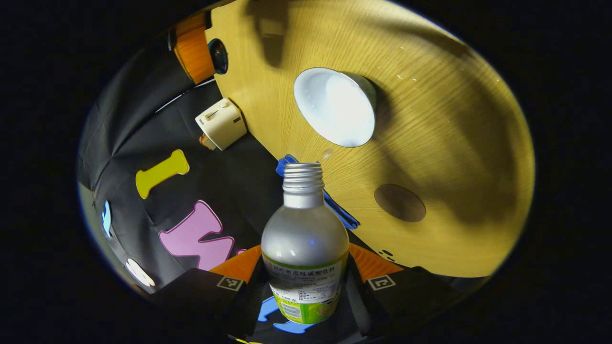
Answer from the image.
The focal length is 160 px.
1. please estimate depth for the spot at (x=292, y=286)
No need to be exact.
Around 78 mm.
2. how much further is the spot at (x=270, y=143) than the spot at (x=316, y=108) from the cam
No need to be exact.
Around 378 mm.
3. Does the spot at (x=183, y=170) fall at a range of less than 800 mm from the camera? (yes/no)
Yes.
4. When you look at this picture and think about how far things are from the camera, which would you say is nearer, the spot at (x=183, y=194) or the spot at (x=273, y=78)?
The spot at (x=273, y=78).
5. How far is the spot at (x=270, y=143) to the spot at (x=246, y=203)? No need to be exact.
Around 260 mm.
6. What's the distance between the spot at (x=316, y=108) and the spot at (x=183, y=194)? No need to be exact.
Around 612 mm.
7. Tell me how far it is between the spot at (x=183, y=170) and the spot at (x=273, y=78). No need to be exact.
Around 541 mm.
